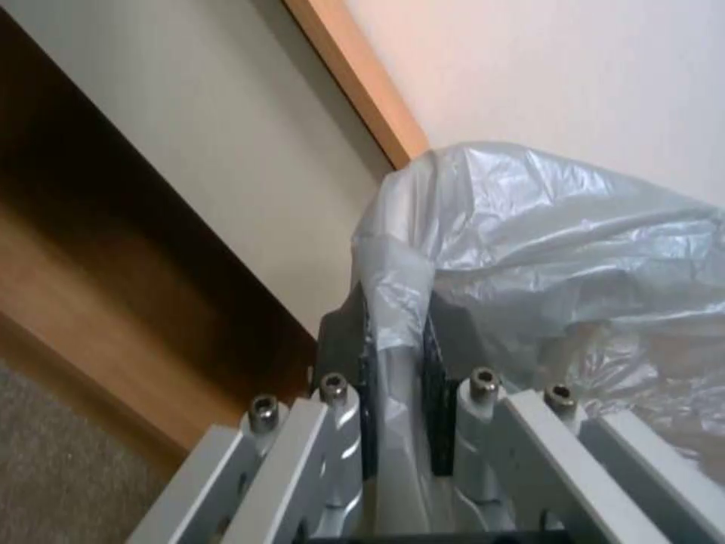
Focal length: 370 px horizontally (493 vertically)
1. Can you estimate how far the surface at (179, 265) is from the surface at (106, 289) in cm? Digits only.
12.3
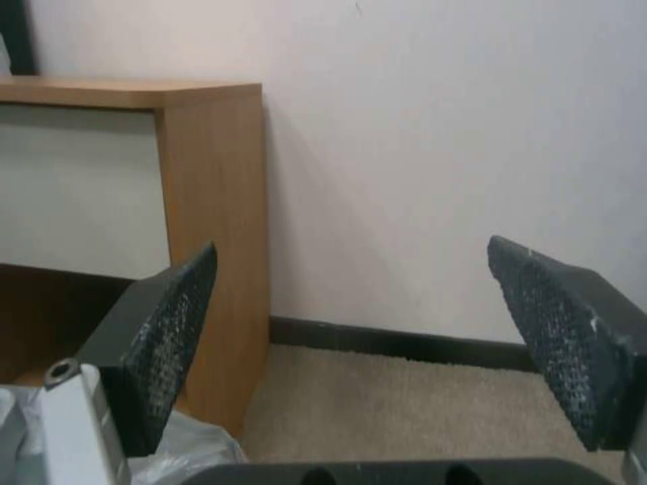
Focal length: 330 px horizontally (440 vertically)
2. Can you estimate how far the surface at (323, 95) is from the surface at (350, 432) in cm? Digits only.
47.5
